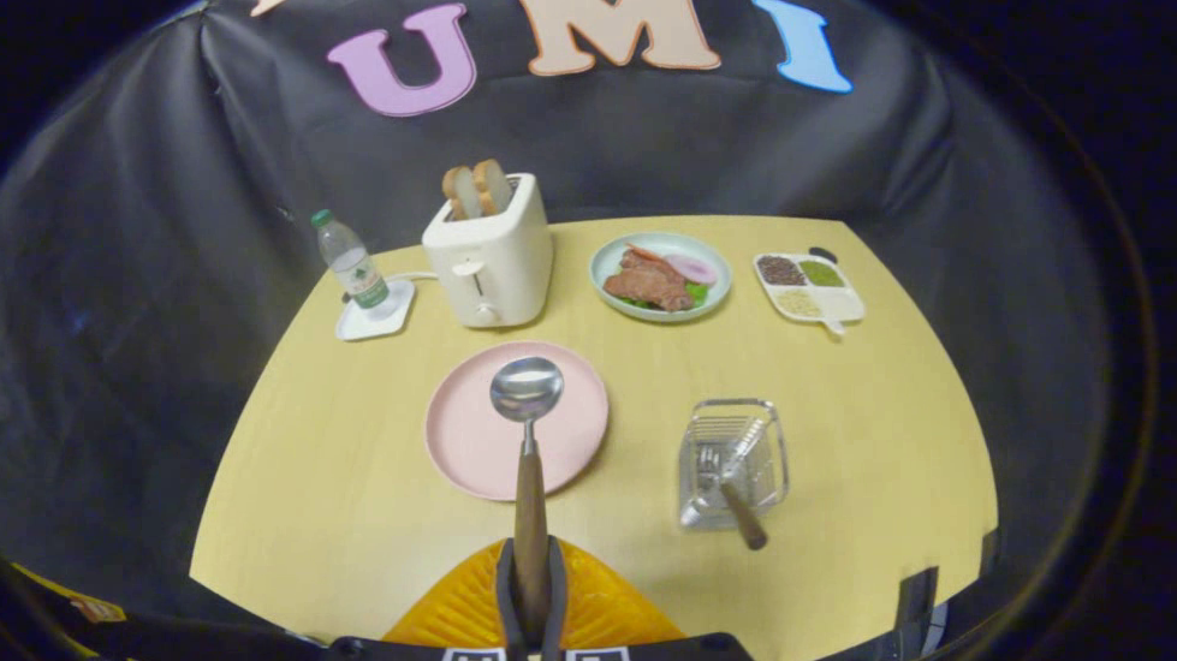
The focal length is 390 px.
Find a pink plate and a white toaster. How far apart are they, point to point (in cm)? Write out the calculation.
Pink plate: at (470, 436), depth: about 44.4 cm
White toaster: at (492, 250), depth: about 42.2 cm
Difference across the image: about 24.5 cm
Depth difference = 44.4 - 42.2 = 2.2 cm
Straight-line distance = sqrt(difference across the image^2 + depth difference^2) = sqrt(24.5^2 + 2.2^2) = 24.6 cm
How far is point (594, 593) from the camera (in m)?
0.100
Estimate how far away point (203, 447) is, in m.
0.747
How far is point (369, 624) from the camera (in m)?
0.318
